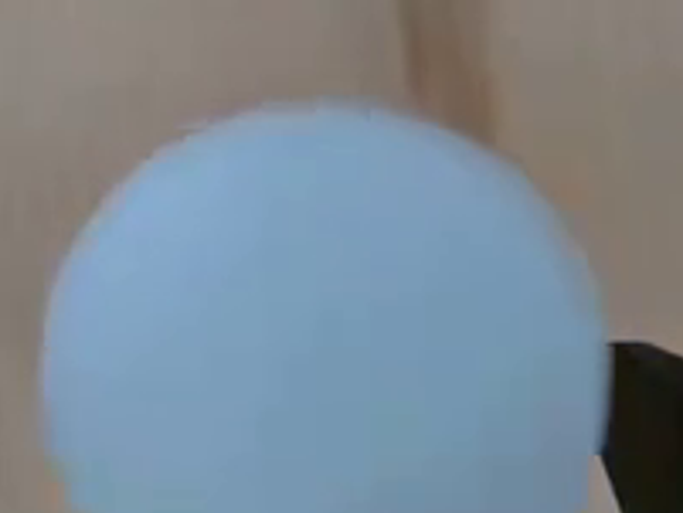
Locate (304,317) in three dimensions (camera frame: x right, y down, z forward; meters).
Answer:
(-0.003, 0.005, 0.087)

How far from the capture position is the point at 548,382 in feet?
0.287

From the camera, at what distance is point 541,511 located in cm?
9.0

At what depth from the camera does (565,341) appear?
0.087 metres

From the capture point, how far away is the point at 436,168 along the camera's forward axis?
0.086 metres

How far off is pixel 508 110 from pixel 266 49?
0.108ft

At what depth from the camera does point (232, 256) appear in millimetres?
86

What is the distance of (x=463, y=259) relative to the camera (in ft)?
0.282

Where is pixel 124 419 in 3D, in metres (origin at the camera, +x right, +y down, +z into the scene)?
(-0.018, 0.013, 0.088)

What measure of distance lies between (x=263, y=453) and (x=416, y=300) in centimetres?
1.7

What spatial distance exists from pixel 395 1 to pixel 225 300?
7.3 centimetres

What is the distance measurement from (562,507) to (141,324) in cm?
3.6

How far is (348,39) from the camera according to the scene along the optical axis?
0.485 ft

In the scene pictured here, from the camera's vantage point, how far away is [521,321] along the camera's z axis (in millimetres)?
87

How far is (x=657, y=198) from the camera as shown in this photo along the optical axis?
0.152m

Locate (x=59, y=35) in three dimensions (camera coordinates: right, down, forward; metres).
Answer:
(-0.039, -0.031, 0.147)
